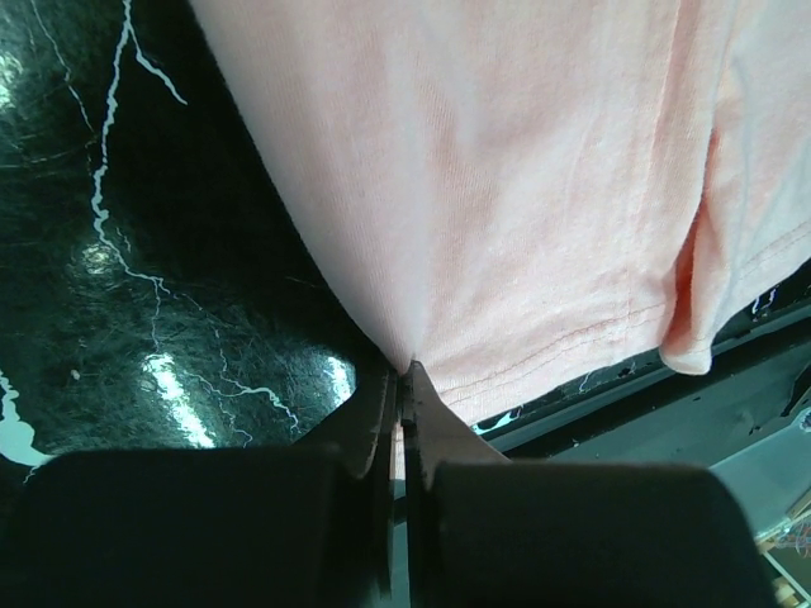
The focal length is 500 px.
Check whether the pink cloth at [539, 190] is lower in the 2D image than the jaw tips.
no
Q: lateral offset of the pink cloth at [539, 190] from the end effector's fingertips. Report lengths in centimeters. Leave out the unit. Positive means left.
-3.5
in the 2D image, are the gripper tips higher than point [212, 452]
yes
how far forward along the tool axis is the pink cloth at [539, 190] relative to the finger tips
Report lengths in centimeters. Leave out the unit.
2.2
